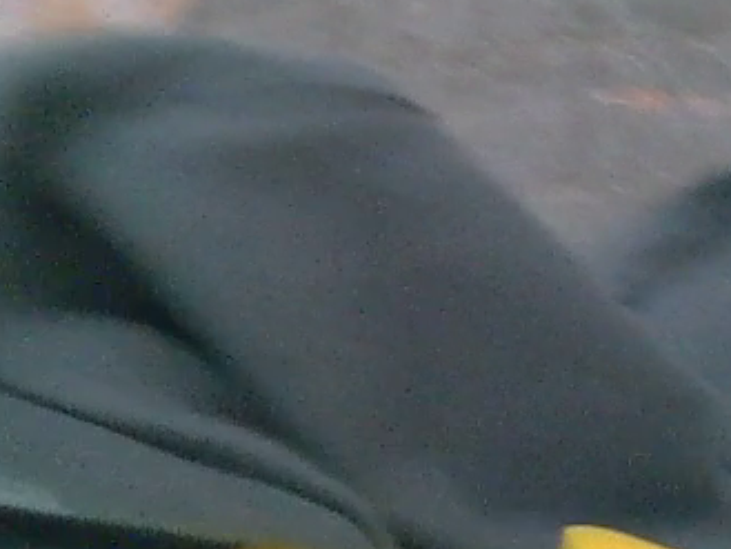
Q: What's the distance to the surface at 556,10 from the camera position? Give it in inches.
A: The camera is 15.9 in from the surface at 556,10.
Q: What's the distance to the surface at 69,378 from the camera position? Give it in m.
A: Close to 0.093 m.
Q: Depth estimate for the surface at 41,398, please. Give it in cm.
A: Its depth is about 8.9 cm.
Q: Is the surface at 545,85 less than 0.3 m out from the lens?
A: no
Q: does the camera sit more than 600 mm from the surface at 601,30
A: no
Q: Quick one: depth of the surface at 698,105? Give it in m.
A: Roughly 0.334 m from the viewpoint.
